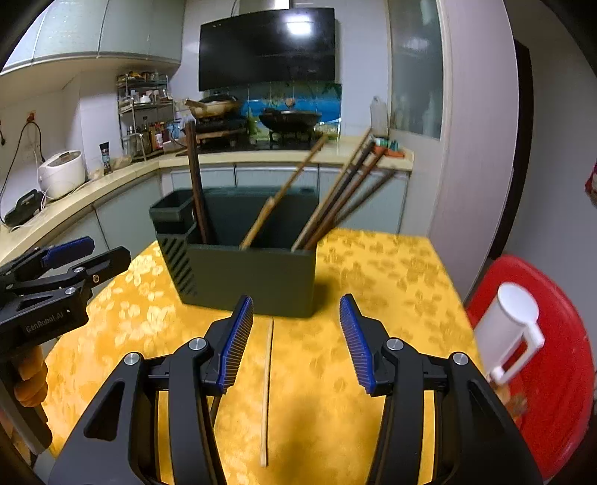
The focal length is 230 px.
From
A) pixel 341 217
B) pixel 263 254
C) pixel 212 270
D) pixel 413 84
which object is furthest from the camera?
pixel 413 84

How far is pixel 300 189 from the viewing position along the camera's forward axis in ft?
0.905

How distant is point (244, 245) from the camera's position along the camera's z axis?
0.837ft

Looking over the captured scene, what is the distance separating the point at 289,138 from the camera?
3.723ft

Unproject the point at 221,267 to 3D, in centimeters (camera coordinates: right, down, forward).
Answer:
(-9.3, 2.7, 27.3)

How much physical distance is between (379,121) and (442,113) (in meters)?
0.693

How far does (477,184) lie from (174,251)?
2.735 ft

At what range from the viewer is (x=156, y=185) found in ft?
3.275

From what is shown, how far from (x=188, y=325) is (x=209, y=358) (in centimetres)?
26.3

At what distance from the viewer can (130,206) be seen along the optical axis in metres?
0.829

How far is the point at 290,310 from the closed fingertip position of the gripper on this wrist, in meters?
0.183

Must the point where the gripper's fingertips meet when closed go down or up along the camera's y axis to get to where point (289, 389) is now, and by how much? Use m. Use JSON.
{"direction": "down", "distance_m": 0.124}

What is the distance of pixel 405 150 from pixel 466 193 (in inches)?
15.24

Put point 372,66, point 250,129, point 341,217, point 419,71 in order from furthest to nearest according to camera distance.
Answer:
point 250,129, point 372,66, point 419,71, point 341,217

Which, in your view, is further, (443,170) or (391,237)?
(443,170)

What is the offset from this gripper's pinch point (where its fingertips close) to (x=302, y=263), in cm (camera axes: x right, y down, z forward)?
(0.6, -1.6, 12.8)

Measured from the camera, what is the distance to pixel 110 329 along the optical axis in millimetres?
260

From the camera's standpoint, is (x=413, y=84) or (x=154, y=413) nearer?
(x=154, y=413)

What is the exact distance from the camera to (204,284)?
0.971 ft

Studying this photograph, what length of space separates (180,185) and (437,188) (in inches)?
43.78

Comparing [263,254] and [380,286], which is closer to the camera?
[263,254]

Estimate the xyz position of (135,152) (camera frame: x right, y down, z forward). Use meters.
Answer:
(-0.969, -0.559, 1.050)

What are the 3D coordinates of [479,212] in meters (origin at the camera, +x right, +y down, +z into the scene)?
(0.633, -0.114, 0.605)

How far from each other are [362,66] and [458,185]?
101.8cm

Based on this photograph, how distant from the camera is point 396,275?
38.9cm

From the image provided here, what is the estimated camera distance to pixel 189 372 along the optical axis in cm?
6.0

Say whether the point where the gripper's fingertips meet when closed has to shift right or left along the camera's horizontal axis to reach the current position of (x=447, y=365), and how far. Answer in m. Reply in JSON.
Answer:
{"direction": "right", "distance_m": 0.055}
